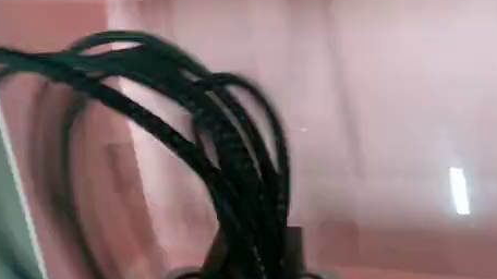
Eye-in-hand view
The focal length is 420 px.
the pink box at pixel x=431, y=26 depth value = 25.6 centimeters.
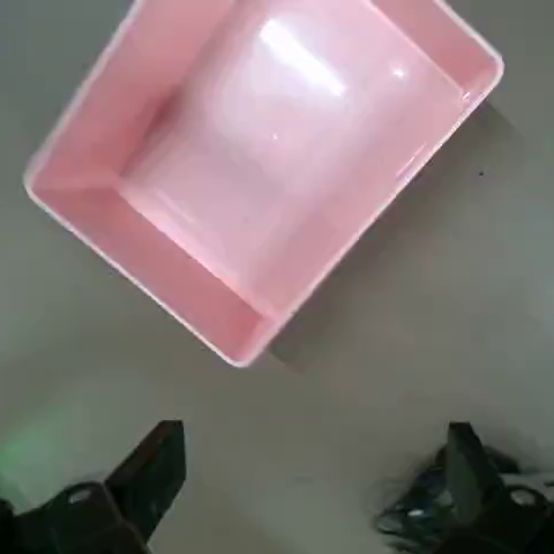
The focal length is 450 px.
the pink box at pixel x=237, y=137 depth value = 44.0 centimeters.
